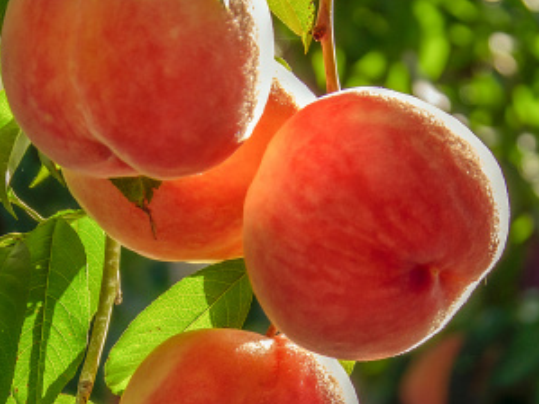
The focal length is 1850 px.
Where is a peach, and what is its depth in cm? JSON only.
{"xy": [137, 47], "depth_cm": 49.8}
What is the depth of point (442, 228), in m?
0.529
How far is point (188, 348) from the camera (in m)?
0.576
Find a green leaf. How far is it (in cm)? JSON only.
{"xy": [56, 309], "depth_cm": 60.0}
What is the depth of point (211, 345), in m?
0.576
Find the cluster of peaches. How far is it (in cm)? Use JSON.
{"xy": [213, 195], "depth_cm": 55.4}
